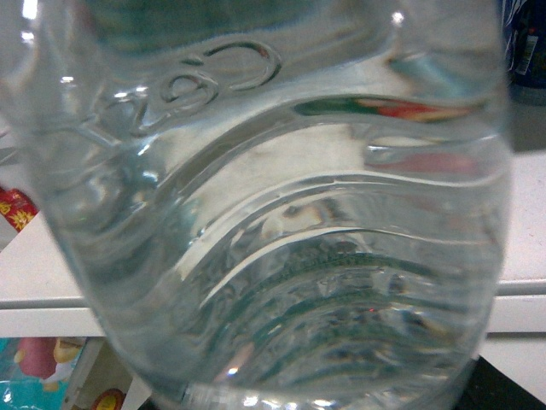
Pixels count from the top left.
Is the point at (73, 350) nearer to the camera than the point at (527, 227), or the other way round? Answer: The point at (527, 227) is the nearer one.
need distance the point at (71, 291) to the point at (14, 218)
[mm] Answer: My estimate is 574mm.
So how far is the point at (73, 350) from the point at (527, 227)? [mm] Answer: That's roughly 589mm.
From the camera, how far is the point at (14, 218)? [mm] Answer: The point at (14, 218) sits about 715mm away.
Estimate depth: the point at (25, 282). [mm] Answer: The point at (25, 282) sits about 318mm away.
